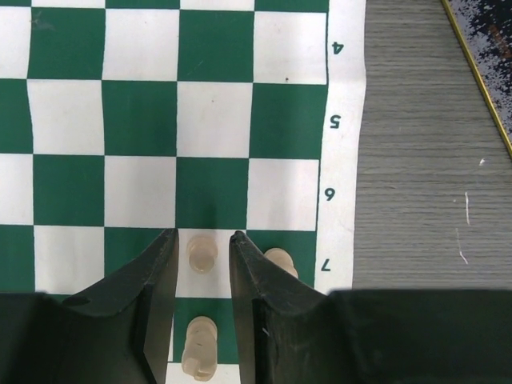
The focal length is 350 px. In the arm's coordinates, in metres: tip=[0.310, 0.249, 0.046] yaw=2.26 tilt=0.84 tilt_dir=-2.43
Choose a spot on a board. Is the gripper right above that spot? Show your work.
Board: at (91, 123)
Where the gripper would land: (203, 228)
Offset right in the picture ≈ -0.056 m
Offset up in the picture ≈ 0.054 m
Picture right, in the arm's axes = (cos(yaw), sin(yaw)) = (cos(2.26), sin(2.26)) = (-0.636, 0.772)
Picture up, in the arm's axes = (-sin(yaw), cos(yaw)) = (-0.772, -0.636)
Move = offset right · picture right + offset up · picture up = -0.056 · (-0.636, 0.772) + 0.054 · (-0.772, -0.636) = (-0.006, -0.078) m
Target = tip + move = (0.310, 0.249) + (-0.006, -0.078) = (0.304, 0.171) m
Distance to move = √((-0.006)² + (-0.078)²) = 0.078 m
Lined up (within 0.02 m)? 0.078 ≥ 0.02, so no
